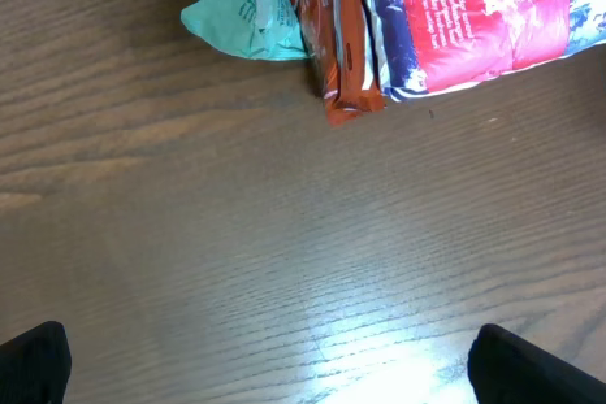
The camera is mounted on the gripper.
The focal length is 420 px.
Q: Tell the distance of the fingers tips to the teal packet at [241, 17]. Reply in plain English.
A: The teal packet at [241, 17] sits 18.4 centimetres from the gripper's fingertips.
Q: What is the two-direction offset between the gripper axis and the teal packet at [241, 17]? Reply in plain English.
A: Aligning the claw with the teal packet at [241, 17] in the tool frame takes 1.2 centimetres to the left and 6.0 centimetres up.
